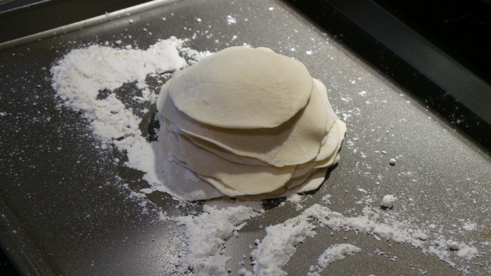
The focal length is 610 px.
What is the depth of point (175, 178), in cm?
37.9
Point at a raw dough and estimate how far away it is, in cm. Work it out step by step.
Position in the image: (247, 126)
Opposite edges: (160, 120), (344, 132)
Size in pixels = √((344 - 160)² + (132 - 120)²) = 184 px
Actual size ≈ 11.3 cm
Depth = focal length · actual size / size in pixels = 610 · 11.3 / 184 = 37.5 cm
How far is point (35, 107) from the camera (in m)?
0.42
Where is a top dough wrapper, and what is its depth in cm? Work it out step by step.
Position in the image: (242, 88)
Opposite edges: (168, 91), (312, 85)
Size in pixels = √((312 - 168)² + (91 - 85)²) = 144 px
Actual size ≈ 8.8 cm
Depth = focal length · actual size / size in pixels = 610 · 8.8 / 144 = 37.3 cm
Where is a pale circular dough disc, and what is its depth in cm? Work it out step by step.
Position in the image: (261, 140)
Opposite edges: (159, 110), (322, 138)
Size in pixels = √((322 - 159)² + (138 - 110)²) = 165 px
Actual size ≈ 10.1 cm
Depth = focal length · actual size / size in pixels = 610 · 10.1 / 165 = 37.3 cm
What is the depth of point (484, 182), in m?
0.39
